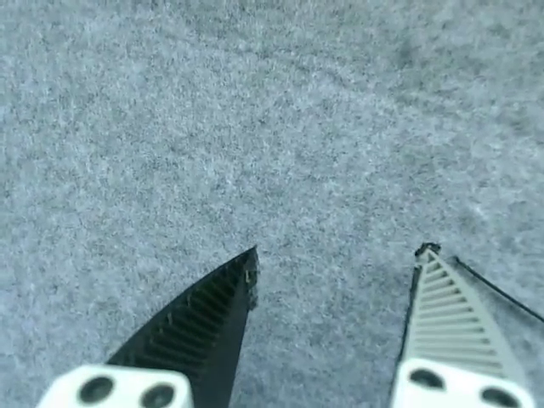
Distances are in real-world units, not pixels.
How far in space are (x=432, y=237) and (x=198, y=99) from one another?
4.22 inches

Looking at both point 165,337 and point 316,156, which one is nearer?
point 165,337

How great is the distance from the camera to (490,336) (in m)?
0.083

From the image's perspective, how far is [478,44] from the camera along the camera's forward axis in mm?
128

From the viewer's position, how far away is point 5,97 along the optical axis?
0.653 feet

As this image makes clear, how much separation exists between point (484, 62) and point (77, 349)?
0.686 feet

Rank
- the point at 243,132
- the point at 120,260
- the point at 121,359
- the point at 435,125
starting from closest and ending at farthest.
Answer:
the point at 121,359
the point at 435,125
the point at 243,132
the point at 120,260

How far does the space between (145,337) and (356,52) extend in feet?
0.384

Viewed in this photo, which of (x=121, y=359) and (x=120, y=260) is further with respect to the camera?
(x=120, y=260)

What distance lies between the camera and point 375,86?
139mm

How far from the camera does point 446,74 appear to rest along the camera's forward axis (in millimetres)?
131

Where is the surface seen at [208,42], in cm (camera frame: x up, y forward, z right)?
(6.7, 16.0, -2.6)

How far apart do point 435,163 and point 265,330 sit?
9.0 cm

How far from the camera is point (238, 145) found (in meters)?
0.157

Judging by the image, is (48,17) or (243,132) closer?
(243,132)

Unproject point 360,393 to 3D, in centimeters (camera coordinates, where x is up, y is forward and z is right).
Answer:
(-7.0, 14.3, 3.3)

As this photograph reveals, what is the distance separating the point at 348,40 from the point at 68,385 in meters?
0.135

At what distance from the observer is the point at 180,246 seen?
166 millimetres

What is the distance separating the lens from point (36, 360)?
194 mm

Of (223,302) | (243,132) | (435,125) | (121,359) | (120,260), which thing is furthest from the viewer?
(120,260)

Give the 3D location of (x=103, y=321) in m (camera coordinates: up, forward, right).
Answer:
(-0.056, 0.180, -0.079)

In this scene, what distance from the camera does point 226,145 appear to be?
0.159m

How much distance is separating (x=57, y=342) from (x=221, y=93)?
14.5cm
